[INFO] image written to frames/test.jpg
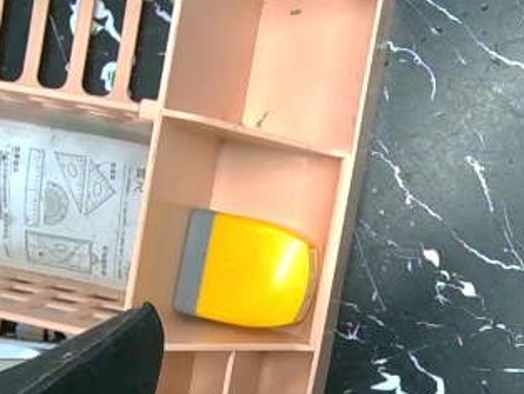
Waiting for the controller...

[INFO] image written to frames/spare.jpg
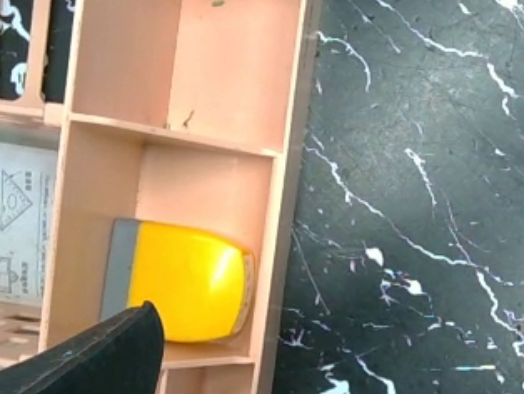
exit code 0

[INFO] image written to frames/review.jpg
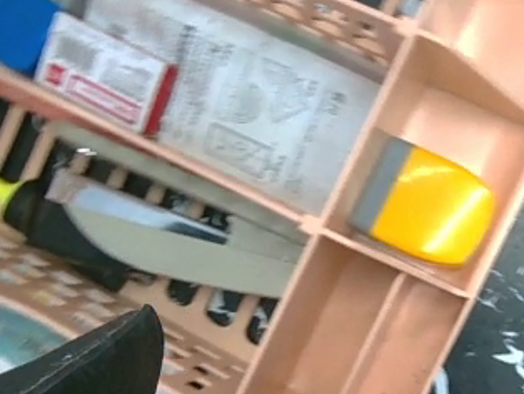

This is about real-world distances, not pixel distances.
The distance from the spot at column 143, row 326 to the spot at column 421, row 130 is 189mm.
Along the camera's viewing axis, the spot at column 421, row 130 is 293mm out.
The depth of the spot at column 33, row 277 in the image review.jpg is 319mm.
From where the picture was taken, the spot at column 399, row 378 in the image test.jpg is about 292mm away.
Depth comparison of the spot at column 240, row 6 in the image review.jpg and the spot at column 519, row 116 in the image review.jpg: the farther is the spot at column 240, row 6 in the image review.jpg.
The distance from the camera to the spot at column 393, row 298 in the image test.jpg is 294mm.
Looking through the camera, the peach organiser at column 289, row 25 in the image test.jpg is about 309mm away.
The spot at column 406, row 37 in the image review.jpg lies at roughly 238mm from the camera.
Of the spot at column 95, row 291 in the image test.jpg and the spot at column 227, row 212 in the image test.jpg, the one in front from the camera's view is the spot at column 227, row 212 in the image test.jpg.
